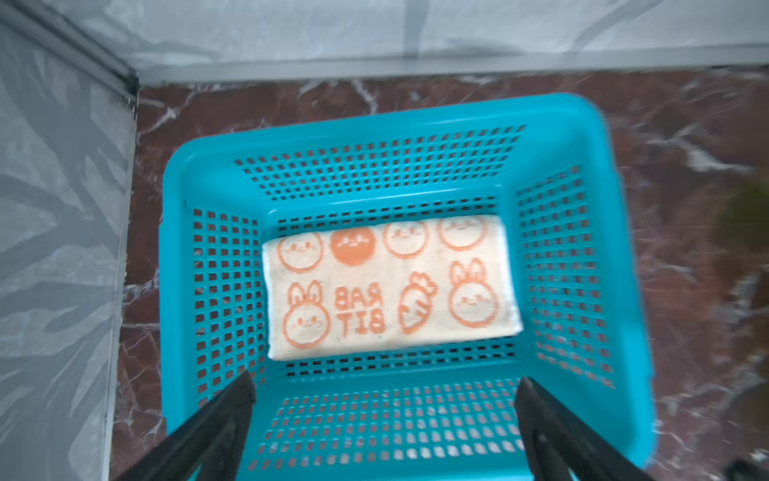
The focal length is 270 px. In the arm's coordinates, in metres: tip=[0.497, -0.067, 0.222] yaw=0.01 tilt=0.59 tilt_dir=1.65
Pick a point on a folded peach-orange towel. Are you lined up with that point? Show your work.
Folded peach-orange towel: pixel (387, 287)
Going straight down, the gripper lands at: (388, 315)
Error right in the image ≈ -0.002 m
Error up in the image ≈ 0.028 m
Image right, in the arm's axes = (cos(yaw), sin(yaw)) = (cos(0.01), sin(0.01)) = (1.000, 0.010)
Image up, in the arm's axes = (-sin(yaw), cos(yaw)) = (-0.010, 1.000)
Move = error right × image right + error up × image up = -0.002 × (1.000, 0.010) + 0.028 × (-0.010, 1.000) = (-0.002, 0.028) m
Target = tip + move = (0.497, -0.067) + (-0.002, 0.028) = (0.495, -0.039) m
Length of the move = √((-0.002)² + 0.028²) = 0.028 m
Lined up (within 0.02 m)? 0.028 ≥ 0.02, so no
